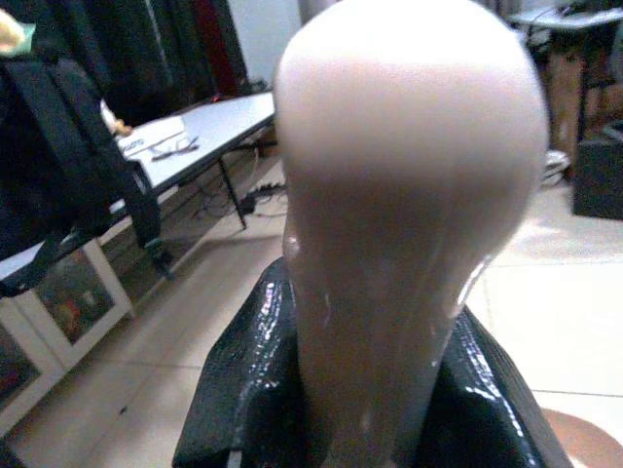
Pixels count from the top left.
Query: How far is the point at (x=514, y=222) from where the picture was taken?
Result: 6.9 cm.
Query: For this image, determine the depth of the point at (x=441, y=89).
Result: 5.7 cm.
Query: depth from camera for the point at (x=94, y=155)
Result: 60.7 cm.
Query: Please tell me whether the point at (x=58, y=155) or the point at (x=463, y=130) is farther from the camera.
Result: The point at (x=58, y=155).
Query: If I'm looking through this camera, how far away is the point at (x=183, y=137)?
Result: 119.7 cm.
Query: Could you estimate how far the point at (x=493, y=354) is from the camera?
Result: 6.6 cm.
